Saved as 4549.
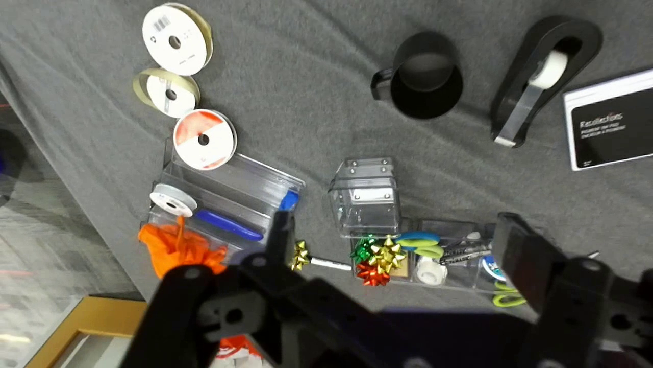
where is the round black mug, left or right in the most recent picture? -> right
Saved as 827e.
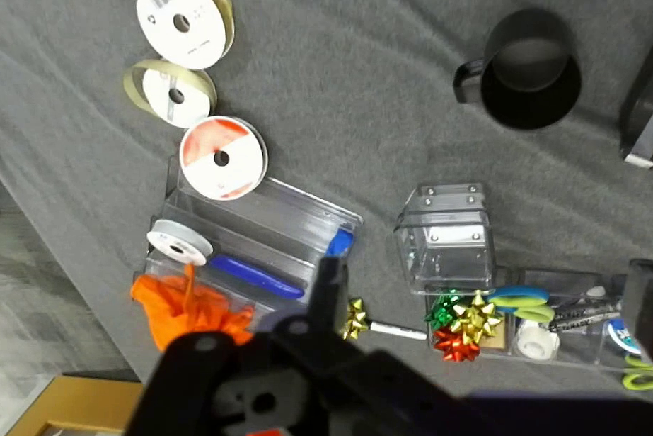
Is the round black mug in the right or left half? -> right
